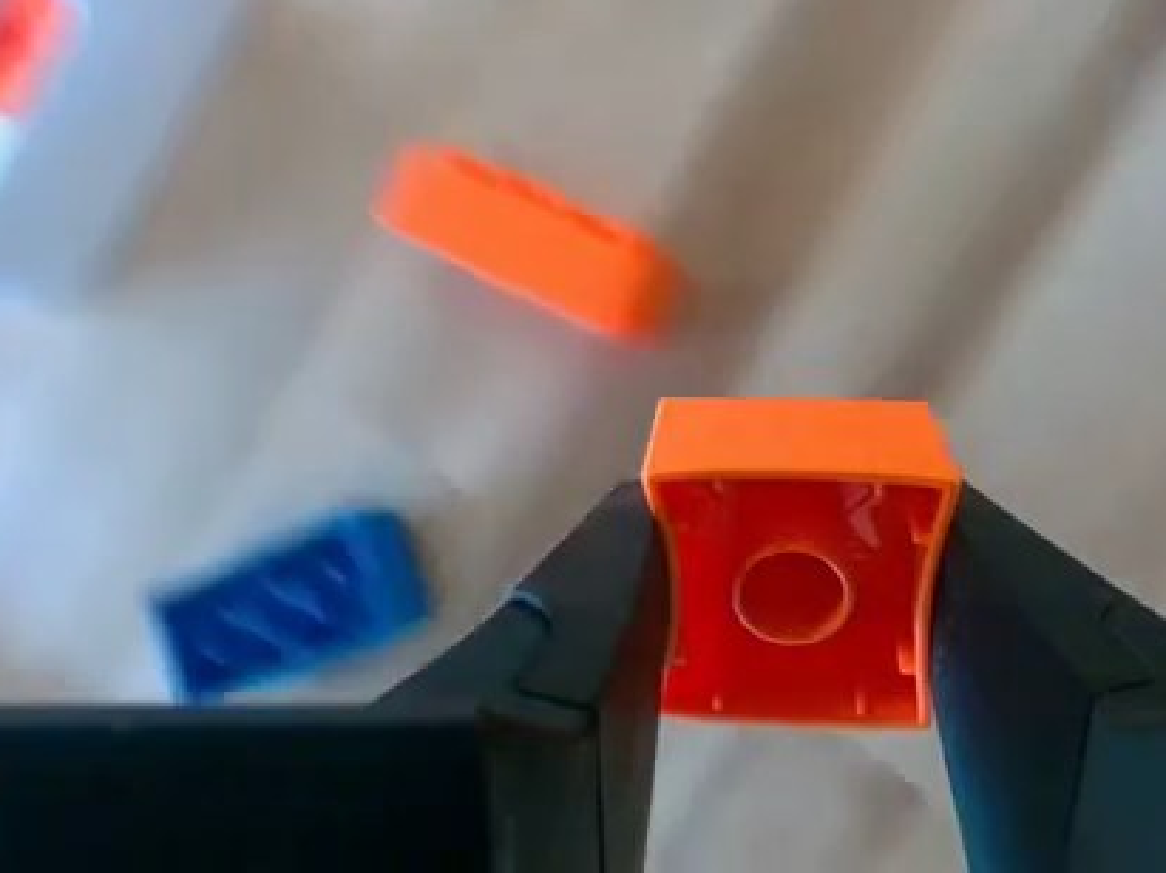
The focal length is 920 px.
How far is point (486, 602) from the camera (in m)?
0.238
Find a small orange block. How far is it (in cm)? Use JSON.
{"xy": [804, 559], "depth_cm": 9.5}
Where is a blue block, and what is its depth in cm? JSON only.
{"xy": [293, 605], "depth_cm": 22.7}
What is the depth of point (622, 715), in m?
0.073
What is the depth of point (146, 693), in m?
0.259
